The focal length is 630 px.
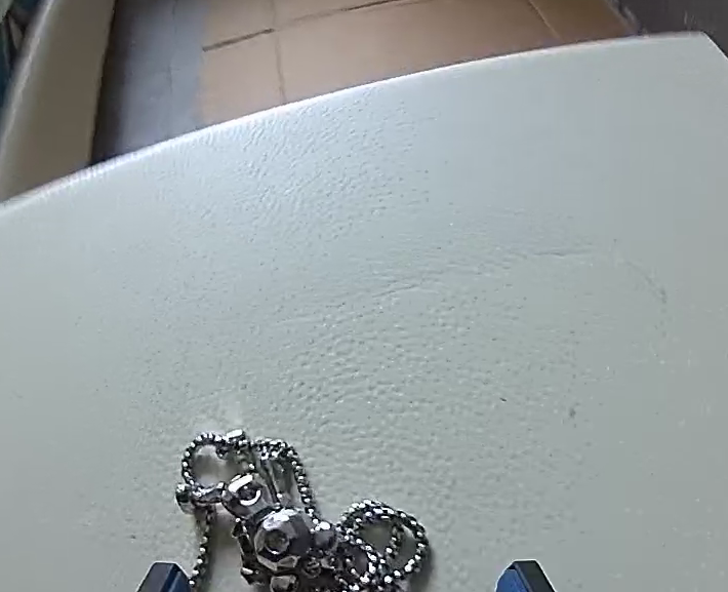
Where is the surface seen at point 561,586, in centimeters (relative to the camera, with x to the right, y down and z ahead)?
(4.2, 5.9, 11.7)

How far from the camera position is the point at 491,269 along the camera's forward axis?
161 millimetres

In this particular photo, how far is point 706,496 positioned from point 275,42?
1.02 metres

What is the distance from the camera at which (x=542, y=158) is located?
17.8 cm

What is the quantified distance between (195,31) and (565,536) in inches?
45.00

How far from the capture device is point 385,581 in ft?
0.40

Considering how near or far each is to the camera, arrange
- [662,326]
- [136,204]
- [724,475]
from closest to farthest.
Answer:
[724,475] < [662,326] < [136,204]

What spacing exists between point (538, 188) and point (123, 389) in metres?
0.13

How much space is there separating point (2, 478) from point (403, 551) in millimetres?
114

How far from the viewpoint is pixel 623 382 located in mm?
139

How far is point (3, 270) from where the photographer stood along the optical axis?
0.20 m

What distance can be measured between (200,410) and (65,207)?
4.02 inches

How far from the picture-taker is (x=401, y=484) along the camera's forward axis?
13.5 centimetres

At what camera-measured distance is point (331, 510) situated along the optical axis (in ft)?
0.44

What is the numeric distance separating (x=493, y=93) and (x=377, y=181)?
0.05m

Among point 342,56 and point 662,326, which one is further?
point 342,56

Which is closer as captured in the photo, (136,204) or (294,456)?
(294,456)

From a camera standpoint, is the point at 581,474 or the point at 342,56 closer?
the point at 581,474

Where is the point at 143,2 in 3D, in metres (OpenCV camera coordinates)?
(-0.446, -0.636, 1.176)

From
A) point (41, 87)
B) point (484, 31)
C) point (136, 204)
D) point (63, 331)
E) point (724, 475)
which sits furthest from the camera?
point (484, 31)

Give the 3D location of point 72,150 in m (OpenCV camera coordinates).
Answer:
(-0.349, -0.190, 0.703)

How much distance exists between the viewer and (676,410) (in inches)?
5.22

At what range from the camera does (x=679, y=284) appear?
14.9cm
